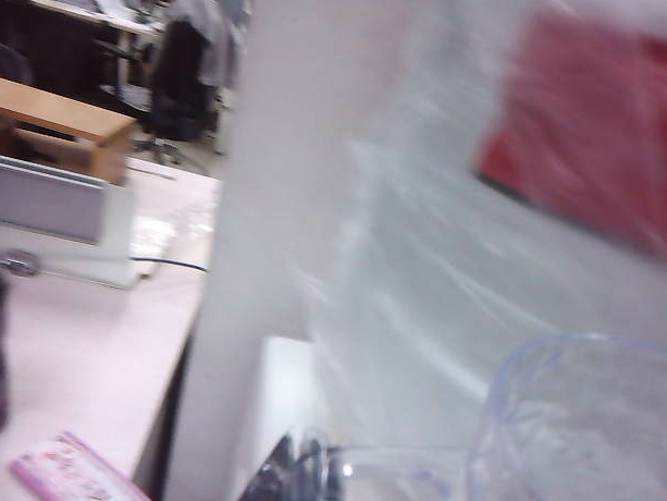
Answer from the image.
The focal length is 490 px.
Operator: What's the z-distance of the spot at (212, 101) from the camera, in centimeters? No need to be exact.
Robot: 334 centimeters
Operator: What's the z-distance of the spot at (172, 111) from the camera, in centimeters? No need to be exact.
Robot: 319 centimeters
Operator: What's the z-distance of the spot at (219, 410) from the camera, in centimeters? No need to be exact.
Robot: 50 centimeters
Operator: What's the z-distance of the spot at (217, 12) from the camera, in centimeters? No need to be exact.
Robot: 299 centimeters
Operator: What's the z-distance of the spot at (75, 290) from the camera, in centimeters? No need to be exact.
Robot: 76 centimeters
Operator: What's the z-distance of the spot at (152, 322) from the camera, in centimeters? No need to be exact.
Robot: 74 centimeters
